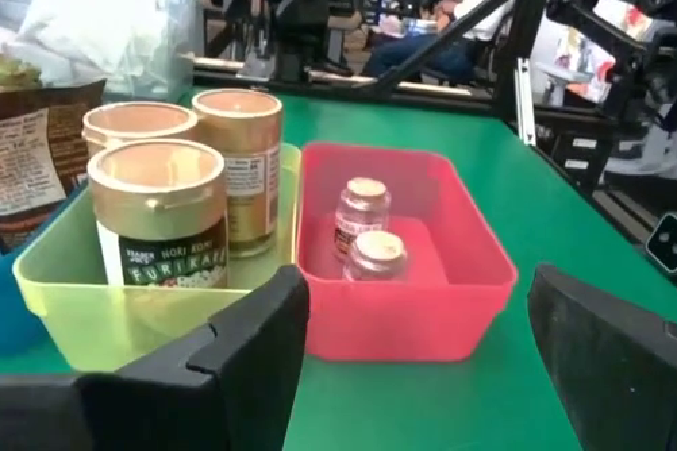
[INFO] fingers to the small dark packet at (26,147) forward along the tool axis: 17 cm
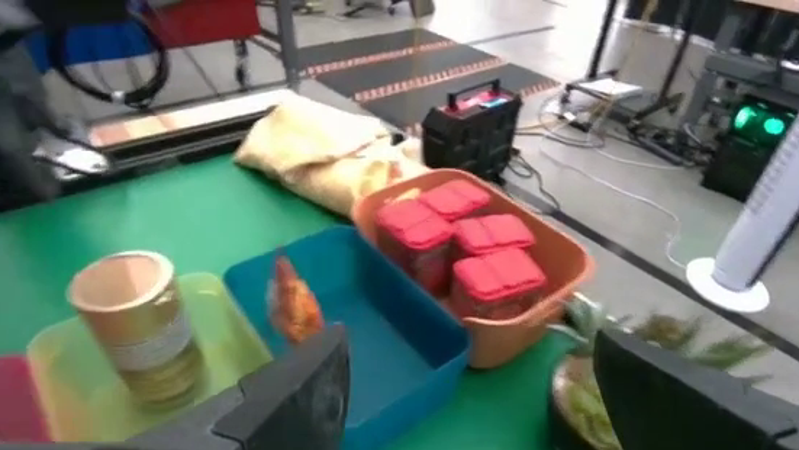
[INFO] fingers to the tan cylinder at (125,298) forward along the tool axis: 18 cm
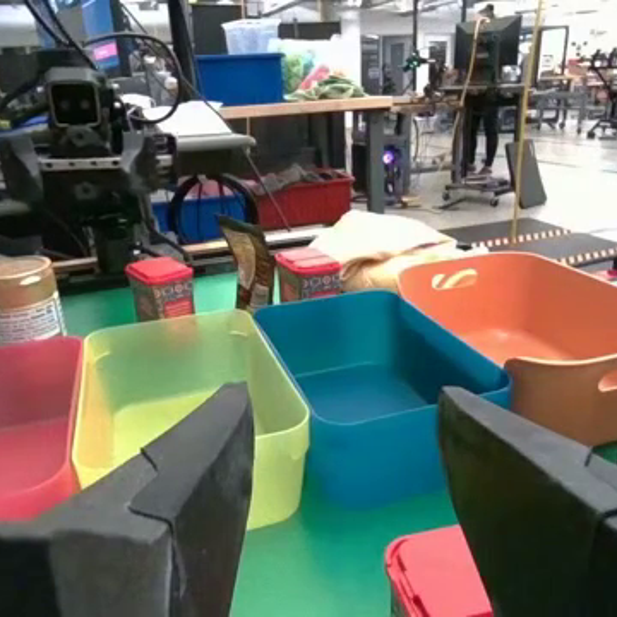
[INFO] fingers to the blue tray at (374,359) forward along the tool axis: 35 cm
